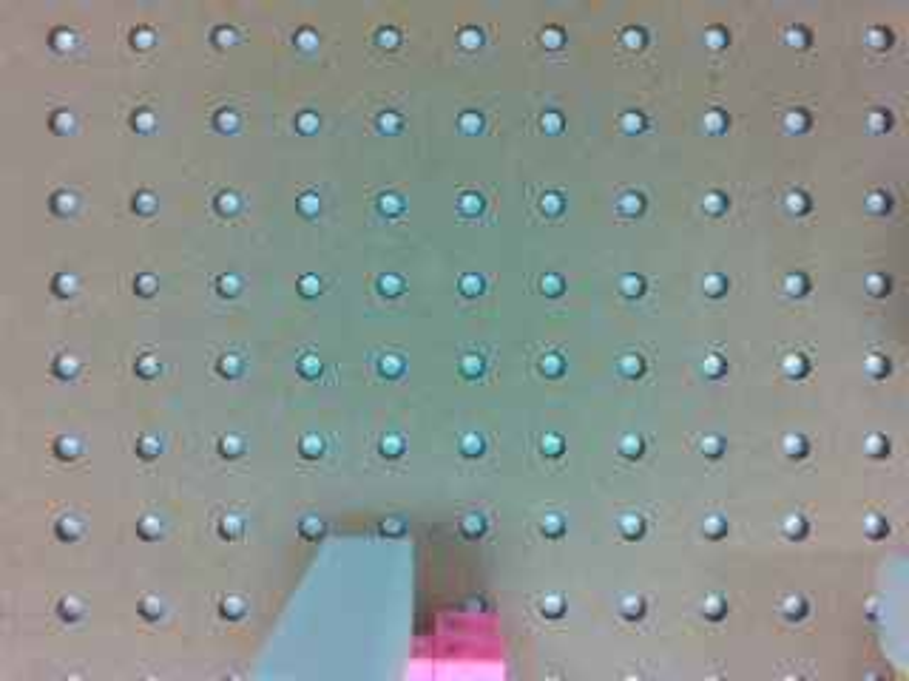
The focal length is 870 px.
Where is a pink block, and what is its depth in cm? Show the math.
Location: (470, 637)
Opposite edges: (436, 645), (501, 645)
Size in pixels = 501 − 436 = 65 px
Physical size ≈ 1.8 cm
Distance from the camera = focal length × physical size / size in pixels = 870 × 1.8 / 65 = 24.1 cm
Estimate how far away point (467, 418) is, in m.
0.273
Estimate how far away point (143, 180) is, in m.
0.271
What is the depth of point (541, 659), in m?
0.275
